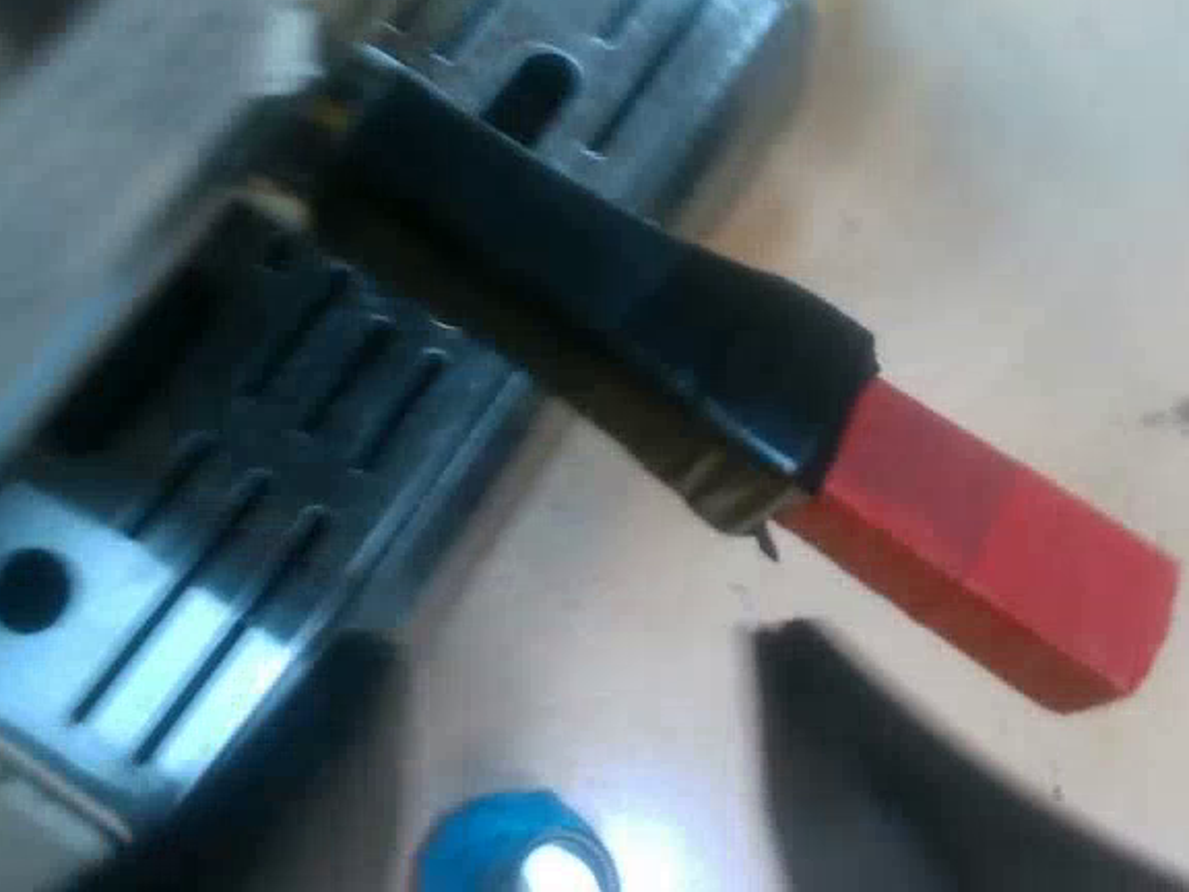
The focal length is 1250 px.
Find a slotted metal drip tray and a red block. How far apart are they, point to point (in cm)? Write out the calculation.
Slotted metal drip tray: at (269, 453), depth ≈ 28.9 cm
Red block: at (1031, 581), depth ≈ 15.4 cm
Offset across the image ≈ 12.4 cm
Depth offset = 28.9 − 15.4 = 13.5 cm
Total distance = √(offset across the image² + depth offset²) = √(12.4² + 13.5²) = 18.3 cm
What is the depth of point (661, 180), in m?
0.333
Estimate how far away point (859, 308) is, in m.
0.387
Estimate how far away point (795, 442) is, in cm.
15.3
